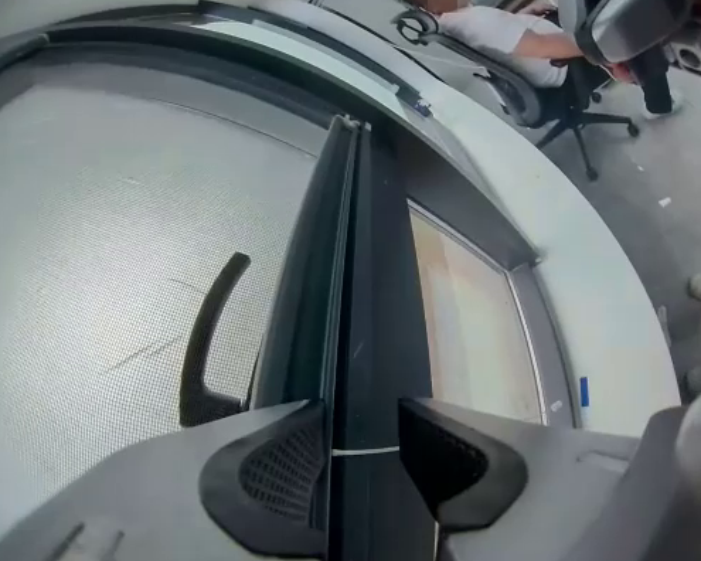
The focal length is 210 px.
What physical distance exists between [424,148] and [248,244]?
1.165 ft

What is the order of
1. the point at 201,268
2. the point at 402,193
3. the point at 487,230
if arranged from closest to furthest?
1. the point at 201,268
2. the point at 402,193
3. the point at 487,230

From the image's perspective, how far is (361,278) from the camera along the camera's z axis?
0.474 feet

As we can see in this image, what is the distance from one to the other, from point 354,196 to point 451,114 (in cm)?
171.9

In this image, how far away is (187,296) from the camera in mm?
150

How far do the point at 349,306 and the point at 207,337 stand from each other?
96 mm

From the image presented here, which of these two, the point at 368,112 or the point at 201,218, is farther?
the point at 368,112

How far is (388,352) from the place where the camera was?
135 mm

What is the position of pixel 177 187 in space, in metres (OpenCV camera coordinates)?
(-0.186, -0.103, 0.188)

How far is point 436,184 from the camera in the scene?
0.419 metres

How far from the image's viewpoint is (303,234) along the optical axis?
0.147 meters

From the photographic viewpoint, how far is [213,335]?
0.420 ft

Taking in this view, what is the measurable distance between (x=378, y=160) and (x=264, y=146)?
176 millimetres

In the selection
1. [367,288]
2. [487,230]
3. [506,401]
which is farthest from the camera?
[487,230]

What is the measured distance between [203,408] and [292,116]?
15.05 inches

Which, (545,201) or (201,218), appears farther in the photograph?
(545,201)

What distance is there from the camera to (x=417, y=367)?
14.6 cm

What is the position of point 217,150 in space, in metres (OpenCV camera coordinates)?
(-0.179, -0.177, 0.242)

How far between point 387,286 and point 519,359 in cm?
54.0

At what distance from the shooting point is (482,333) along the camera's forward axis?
0.405 m

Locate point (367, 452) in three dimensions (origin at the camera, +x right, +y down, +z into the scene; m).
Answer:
(0.008, 0.089, 0.091)

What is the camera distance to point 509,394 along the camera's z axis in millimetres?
368

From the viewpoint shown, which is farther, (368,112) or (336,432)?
(368,112)
